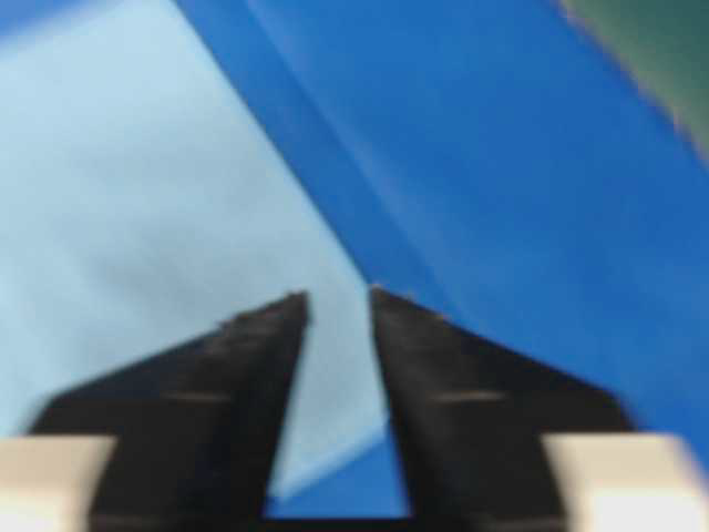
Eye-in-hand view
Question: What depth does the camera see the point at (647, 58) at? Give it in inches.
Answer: Estimated at 14.8 inches.

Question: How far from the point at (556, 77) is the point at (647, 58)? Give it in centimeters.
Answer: Around 5.1 centimeters, point to point.

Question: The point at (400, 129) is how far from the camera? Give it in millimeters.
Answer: I'd say 359 millimeters.

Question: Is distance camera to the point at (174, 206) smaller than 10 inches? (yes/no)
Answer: No

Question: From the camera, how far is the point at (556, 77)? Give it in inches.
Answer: The camera is 14.6 inches from the point at (556, 77).

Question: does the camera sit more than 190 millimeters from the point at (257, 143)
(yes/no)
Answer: Yes

